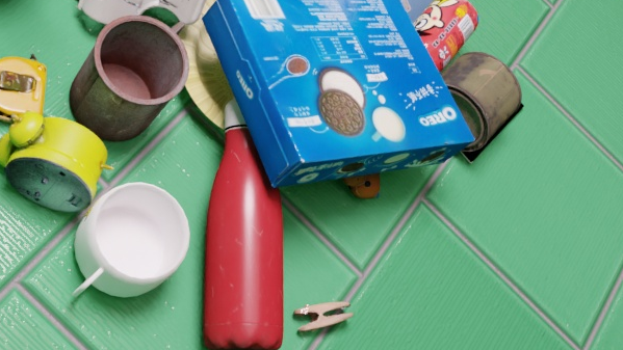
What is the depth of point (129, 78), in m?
0.87
